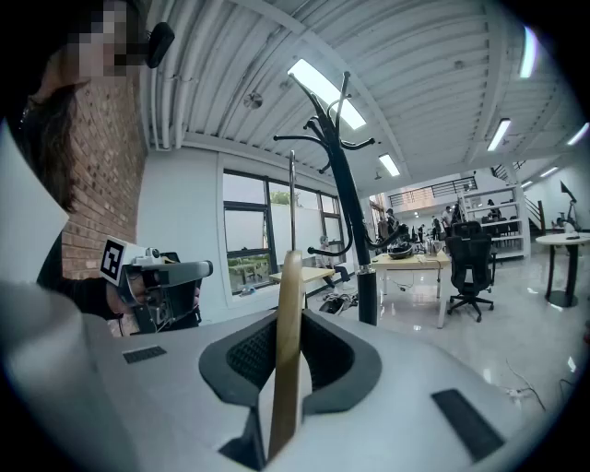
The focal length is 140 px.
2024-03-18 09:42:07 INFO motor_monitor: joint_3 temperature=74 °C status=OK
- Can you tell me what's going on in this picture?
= A fisheye view shows a gripper in the foreground holding something like a wooden handle with a metal rod, in a bright workspace with a black coat stand, desks, a chair, windows and a person at the left with a blurred face.
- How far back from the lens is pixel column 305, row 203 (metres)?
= 3.38
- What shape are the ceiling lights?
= They are long, narrow rectangles.
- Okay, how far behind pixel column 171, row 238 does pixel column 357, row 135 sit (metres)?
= 0.66
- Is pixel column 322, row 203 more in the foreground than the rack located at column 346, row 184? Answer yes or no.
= no
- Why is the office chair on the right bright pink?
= It's actually black, not pink.
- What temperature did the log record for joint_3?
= 74 °C
